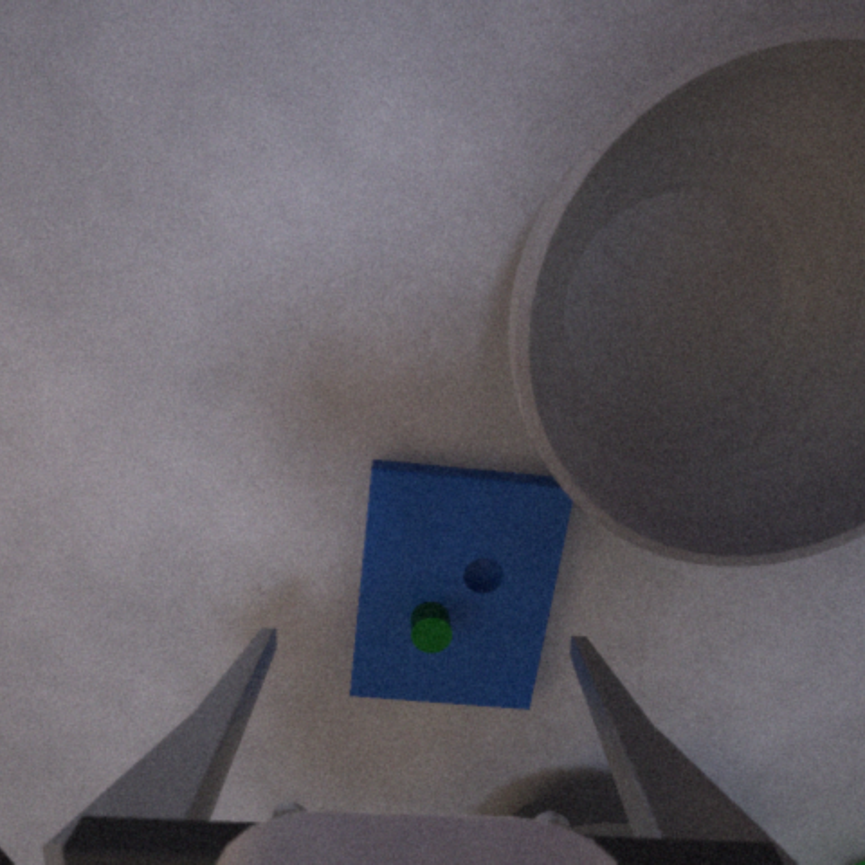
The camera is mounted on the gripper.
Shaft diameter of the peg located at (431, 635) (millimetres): 13
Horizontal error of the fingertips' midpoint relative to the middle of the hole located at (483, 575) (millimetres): 25
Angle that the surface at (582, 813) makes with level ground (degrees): 73
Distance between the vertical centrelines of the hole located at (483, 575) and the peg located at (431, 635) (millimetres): 24
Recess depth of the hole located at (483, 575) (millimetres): 7
